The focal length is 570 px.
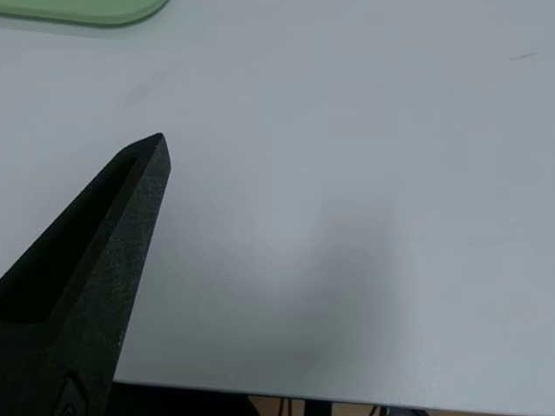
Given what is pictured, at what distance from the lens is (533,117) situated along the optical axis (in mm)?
284

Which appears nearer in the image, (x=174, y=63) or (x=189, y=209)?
(x=189, y=209)

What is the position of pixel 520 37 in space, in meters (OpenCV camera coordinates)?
(0.137, -0.096, 0.302)

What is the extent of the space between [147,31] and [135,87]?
0.113ft

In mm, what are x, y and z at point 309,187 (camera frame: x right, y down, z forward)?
(16, -10, 270)

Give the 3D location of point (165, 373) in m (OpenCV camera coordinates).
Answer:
(-0.045, 0.068, 0.241)

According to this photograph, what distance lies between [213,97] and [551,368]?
20.3cm

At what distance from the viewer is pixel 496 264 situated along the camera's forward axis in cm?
25.7

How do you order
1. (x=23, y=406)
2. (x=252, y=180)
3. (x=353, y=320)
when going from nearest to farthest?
(x=23, y=406) → (x=353, y=320) → (x=252, y=180)

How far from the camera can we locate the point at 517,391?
0.24 m

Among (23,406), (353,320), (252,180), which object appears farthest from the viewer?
(252,180)

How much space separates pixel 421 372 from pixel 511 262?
0.222 feet

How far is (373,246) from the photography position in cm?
26.0

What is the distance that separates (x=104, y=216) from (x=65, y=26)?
0.783 feet

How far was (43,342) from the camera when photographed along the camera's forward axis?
0.243 ft

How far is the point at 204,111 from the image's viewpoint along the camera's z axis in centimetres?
28.3

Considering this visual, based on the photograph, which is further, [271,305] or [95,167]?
[95,167]

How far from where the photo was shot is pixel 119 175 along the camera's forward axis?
106 millimetres

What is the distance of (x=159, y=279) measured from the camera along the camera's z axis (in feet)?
0.83

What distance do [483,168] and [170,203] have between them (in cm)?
15.3

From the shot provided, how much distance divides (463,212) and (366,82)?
0.08 meters

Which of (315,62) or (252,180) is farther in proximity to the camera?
(315,62)

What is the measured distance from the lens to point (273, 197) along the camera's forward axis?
268 millimetres
